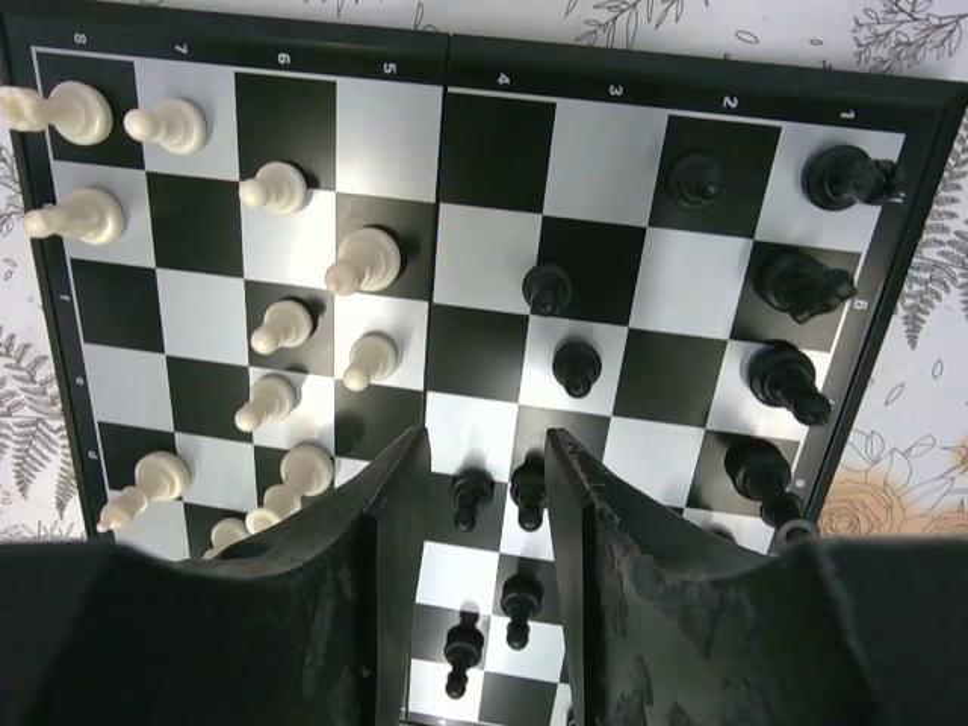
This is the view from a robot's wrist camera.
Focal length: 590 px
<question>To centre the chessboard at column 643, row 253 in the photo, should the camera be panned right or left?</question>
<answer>right</answer>
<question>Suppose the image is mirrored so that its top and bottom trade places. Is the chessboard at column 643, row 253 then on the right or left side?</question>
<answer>right</answer>
